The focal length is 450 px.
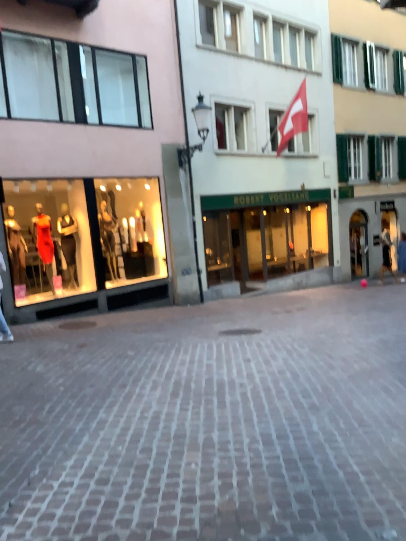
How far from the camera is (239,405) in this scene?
3.74m

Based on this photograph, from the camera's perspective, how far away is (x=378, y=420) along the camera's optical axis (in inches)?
133

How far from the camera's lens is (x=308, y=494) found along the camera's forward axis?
7.99 ft

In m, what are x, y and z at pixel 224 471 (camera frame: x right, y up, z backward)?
(0.13, -1.24, -2.71)

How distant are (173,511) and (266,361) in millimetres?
2684

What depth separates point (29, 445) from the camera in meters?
3.20

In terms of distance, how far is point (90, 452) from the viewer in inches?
120

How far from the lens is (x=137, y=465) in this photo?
2.85 meters

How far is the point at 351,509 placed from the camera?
7.55 ft

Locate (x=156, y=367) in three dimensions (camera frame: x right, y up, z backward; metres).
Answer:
(-0.49, -1.10, -4.83)

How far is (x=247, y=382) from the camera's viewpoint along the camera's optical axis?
4.30 m

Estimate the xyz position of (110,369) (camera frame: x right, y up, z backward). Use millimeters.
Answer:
(-978, -1118, -4797)

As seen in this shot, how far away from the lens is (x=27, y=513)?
2.42m

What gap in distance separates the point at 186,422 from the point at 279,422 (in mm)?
702
